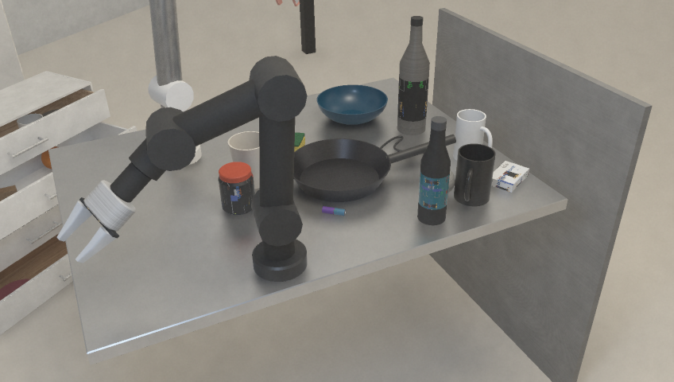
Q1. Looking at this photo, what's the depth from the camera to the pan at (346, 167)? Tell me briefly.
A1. Maybe 1.53 metres.

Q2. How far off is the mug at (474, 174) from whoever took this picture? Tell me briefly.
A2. About 1.35 metres.

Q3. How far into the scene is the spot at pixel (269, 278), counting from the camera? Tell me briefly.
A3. Roughly 1.18 metres.

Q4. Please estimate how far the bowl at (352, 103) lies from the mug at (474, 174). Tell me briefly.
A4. 0.57 metres

